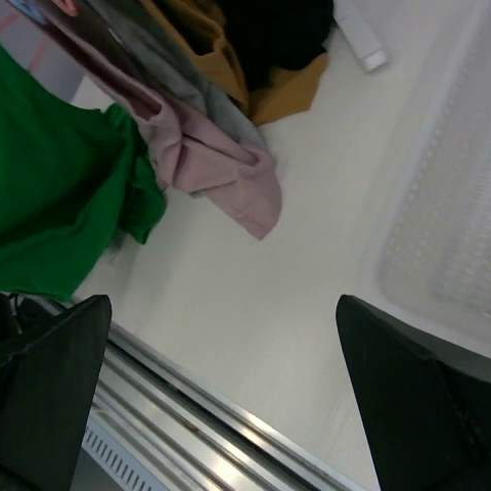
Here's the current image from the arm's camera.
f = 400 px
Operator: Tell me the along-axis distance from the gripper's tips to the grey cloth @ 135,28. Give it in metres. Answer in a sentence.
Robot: The forward offset of the grey cloth @ 135,28 from the gripper's fingertips along the approach axis is 0.339 m.
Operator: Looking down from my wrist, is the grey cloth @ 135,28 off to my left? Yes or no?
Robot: yes
